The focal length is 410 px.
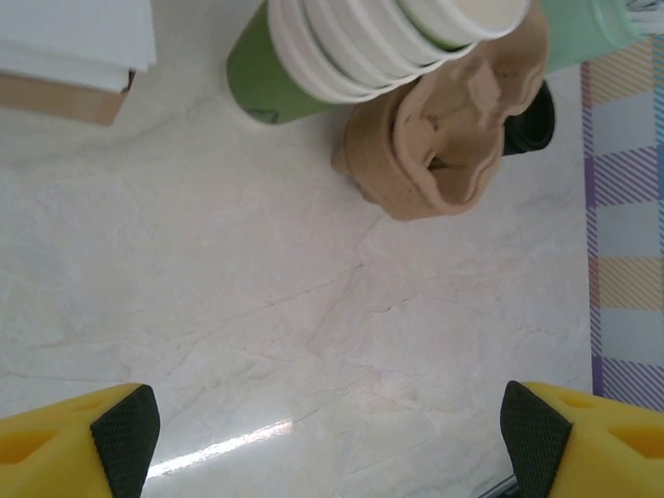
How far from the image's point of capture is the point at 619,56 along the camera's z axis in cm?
67.0

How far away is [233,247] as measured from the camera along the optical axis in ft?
0.993

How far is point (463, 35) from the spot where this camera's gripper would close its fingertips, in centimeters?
15.4

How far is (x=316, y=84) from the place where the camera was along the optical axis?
0.219 meters

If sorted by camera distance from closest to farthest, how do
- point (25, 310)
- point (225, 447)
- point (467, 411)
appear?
point (25, 310)
point (225, 447)
point (467, 411)

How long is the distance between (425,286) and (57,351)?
322 millimetres

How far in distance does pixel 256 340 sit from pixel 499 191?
1.188ft

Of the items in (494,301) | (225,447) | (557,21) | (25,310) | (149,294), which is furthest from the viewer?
(494,301)

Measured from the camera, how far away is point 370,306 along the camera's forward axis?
380mm

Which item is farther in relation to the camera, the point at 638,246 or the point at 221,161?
the point at 638,246

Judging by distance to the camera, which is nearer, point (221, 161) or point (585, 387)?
point (221, 161)

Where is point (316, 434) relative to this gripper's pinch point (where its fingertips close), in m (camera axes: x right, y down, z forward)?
(-0.008, 0.120, 0.249)

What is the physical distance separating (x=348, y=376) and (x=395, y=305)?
0.084m

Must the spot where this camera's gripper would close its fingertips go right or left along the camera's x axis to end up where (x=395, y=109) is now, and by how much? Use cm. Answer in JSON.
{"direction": "right", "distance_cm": 4.7}

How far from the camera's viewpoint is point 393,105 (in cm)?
27.6

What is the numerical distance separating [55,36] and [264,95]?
0.115 metres

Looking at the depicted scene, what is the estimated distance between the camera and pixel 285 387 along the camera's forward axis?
325 millimetres

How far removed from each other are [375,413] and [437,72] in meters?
0.295

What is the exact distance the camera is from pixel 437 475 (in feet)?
1.410

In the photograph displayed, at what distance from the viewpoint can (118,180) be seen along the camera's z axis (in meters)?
0.258

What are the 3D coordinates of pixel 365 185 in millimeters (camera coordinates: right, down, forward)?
(30, -50, 312)

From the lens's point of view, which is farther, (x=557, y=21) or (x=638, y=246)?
(x=638, y=246)

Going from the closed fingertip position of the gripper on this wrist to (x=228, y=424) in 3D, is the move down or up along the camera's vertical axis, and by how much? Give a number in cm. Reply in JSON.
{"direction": "down", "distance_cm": 9.3}

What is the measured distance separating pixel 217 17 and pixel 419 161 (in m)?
0.188

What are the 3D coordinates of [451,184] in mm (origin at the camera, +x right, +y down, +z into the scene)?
(99, -52, 322)

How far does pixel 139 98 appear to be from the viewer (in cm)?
26.6

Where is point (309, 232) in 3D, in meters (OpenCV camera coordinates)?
(-0.014, -0.015, 0.342)
